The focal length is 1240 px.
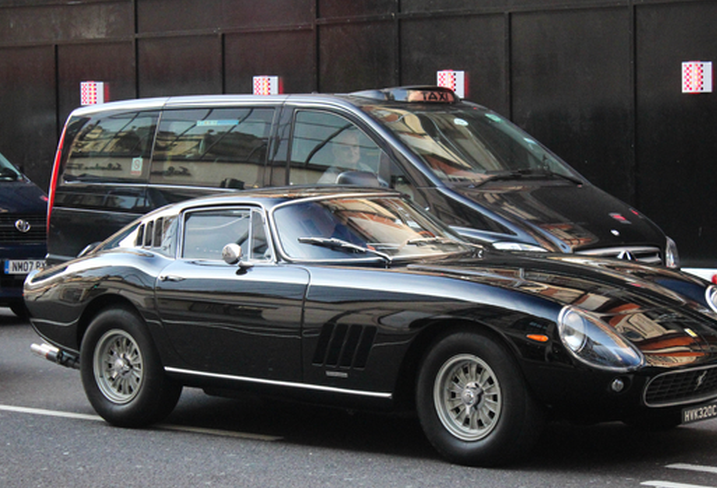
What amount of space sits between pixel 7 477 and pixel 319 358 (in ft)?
5.56

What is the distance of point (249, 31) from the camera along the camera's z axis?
16971 mm

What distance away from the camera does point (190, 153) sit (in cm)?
1093

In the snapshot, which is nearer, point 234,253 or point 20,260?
point 234,253

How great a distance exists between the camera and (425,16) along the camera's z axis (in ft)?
51.1

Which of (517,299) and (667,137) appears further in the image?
(667,137)

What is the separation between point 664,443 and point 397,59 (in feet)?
32.6

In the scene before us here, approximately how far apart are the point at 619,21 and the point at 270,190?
26.0ft

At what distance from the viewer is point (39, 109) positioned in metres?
18.8

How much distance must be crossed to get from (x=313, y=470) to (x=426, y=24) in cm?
1018

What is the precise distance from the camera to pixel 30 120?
18958 millimetres

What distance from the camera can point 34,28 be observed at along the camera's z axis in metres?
18.7

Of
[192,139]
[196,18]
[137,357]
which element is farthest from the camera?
[196,18]

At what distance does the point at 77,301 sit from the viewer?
774 cm

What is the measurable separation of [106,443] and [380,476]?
1.83m

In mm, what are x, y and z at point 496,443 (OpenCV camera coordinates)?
(664, 959, 5967)

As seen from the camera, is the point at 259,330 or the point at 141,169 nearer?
the point at 259,330

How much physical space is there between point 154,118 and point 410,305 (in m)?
5.61

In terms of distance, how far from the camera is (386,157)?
974cm

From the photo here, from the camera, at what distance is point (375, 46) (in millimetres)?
16035

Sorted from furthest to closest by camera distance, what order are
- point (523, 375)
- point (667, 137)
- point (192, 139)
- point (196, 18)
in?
1. point (196, 18)
2. point (667, 137)
3. point (192, 139)
4. point (523, 375)

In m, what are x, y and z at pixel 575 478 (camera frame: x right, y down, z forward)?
(1.03, 1.11, 5.89)

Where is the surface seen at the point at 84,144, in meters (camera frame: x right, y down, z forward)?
(-2.56, -0.93, 11.66)
